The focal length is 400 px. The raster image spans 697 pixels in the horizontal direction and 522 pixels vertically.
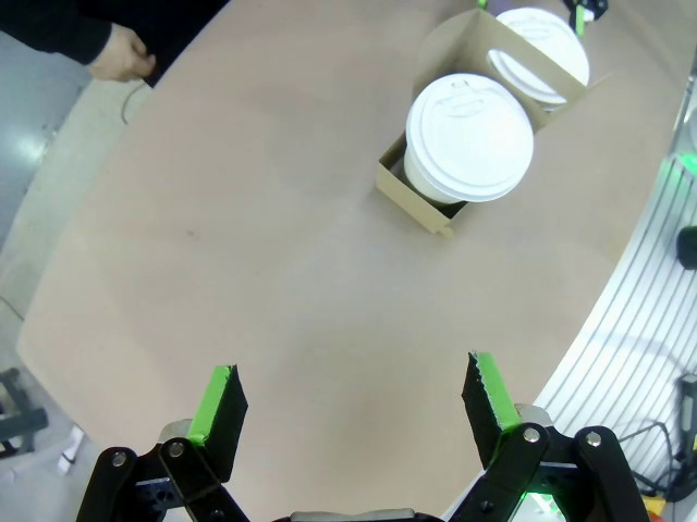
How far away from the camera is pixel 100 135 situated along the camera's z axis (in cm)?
139.4

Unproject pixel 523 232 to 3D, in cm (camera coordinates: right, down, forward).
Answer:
(19.5, -3.9, 41.1)

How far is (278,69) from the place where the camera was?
42.9cm

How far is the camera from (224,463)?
108 mm

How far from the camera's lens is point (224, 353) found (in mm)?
418

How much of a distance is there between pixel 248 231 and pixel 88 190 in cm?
23.9

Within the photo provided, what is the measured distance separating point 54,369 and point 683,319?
102.3 centimetres

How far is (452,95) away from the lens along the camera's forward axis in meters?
0.232

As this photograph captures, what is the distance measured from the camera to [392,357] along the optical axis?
0.411 meters

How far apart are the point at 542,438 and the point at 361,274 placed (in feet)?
1.087

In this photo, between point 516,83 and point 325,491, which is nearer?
point 516,83

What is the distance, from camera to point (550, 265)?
1.339 ft

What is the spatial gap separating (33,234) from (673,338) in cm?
223.0

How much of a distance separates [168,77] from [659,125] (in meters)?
0.676

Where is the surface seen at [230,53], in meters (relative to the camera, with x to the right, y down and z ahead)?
(-0.148, -0.268, 0.433)

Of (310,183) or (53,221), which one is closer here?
(310,183)

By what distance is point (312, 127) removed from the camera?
1.390ft

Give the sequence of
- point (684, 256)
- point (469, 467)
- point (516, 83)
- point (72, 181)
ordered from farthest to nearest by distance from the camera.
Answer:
1. point (72, 181)
2. point (684, 256)
3. point (469, 467)
4. point (516, 83)

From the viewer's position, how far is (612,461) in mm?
76

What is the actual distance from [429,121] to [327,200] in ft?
0.659

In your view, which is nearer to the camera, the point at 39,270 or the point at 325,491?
the point at 325,491

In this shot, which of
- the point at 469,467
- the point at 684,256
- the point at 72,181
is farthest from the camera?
the point at 72,181

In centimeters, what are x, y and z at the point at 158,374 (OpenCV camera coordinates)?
(-22.5, 12.8, 42.0)
